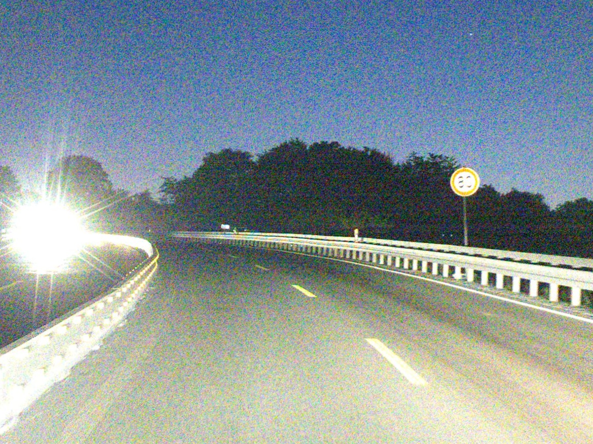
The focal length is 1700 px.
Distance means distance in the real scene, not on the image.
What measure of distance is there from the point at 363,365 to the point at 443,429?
537cm

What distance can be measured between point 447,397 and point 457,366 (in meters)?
3.15

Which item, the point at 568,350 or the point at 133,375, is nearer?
the point at 133,375

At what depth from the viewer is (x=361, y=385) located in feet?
50.8

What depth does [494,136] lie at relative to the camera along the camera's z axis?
148ft

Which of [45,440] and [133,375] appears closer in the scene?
[45,440]

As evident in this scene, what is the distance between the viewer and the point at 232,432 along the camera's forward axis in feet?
39.6

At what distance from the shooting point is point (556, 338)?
71.0ft

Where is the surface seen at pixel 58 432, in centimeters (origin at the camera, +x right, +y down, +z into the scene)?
(-168, 148, 1205)

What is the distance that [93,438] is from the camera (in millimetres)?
11602

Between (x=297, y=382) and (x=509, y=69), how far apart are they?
1185 inches

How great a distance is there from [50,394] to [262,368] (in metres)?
3.58

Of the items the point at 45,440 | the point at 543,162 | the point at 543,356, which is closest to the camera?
the point at 45,440

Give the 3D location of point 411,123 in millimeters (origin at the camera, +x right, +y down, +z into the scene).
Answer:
(3051, -2586, 45169)

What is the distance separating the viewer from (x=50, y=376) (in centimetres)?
1434

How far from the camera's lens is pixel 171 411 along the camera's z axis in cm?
1331

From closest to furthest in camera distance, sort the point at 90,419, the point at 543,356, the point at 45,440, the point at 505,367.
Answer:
1. the point at 45,440
2. the point at 90,419
3. the point at 505,367
4. the point at 543,356

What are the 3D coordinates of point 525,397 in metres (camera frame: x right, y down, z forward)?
(1.96, 1.49, 14.55)

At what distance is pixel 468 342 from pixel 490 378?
4.29 metres

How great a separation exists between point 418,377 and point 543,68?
29251 millimetres

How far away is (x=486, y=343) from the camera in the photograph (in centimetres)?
2093

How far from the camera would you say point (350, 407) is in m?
13.7

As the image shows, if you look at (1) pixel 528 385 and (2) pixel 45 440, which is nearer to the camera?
(2) pixel 45 440
